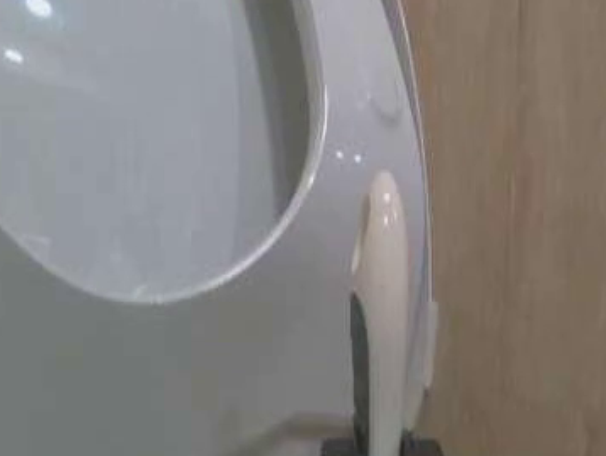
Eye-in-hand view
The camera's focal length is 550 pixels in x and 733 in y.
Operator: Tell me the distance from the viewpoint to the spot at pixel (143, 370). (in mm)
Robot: 254 millimeters
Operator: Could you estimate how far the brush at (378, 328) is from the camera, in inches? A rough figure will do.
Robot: 7 inches
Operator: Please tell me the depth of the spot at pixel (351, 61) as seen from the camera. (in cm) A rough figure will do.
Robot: 34 centimeters
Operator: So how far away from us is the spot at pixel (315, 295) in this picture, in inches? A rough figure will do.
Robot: 12 inches
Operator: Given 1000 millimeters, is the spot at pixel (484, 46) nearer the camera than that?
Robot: yep
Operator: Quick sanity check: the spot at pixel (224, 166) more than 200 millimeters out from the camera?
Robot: yep
